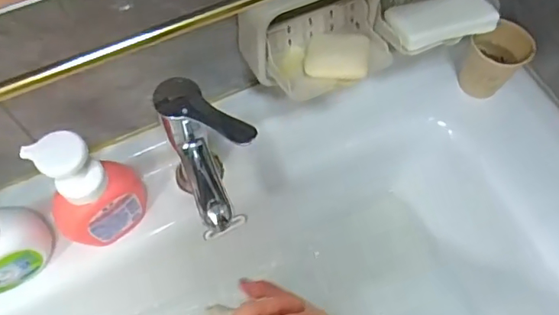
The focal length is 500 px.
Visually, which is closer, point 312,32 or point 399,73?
point 312,32

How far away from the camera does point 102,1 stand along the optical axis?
0.408 metres

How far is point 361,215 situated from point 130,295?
1.041 ft

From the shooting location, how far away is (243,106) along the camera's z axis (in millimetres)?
597

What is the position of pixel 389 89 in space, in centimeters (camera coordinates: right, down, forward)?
(14.5, -9.0, 65.4)

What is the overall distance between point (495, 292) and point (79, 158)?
502 millimetres

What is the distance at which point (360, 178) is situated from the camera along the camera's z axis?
673 millimetres

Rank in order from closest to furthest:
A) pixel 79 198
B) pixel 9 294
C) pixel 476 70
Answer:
pixel 79 198 < pixel 9 294 < pixel 476 70

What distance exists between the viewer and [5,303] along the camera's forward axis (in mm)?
534

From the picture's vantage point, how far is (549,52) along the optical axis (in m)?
0.623

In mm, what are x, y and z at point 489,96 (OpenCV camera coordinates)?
(272, -79, 641)

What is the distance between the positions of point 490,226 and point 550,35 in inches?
9.76

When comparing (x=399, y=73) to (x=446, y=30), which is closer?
(x=446, y=30)

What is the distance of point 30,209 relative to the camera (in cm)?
52.7

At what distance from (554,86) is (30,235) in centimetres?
64.5

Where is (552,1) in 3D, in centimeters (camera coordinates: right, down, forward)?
(32.8, -18.7, 59.4)

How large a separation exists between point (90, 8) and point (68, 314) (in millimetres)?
359

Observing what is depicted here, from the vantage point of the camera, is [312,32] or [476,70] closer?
[312,32]

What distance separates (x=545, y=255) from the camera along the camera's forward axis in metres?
0.575

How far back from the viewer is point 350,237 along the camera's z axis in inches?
26.70

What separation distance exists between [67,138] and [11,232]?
0.420ft

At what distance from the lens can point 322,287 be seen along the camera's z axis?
666 millimetres

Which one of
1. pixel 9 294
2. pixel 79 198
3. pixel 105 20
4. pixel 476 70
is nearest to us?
pixel 105 20
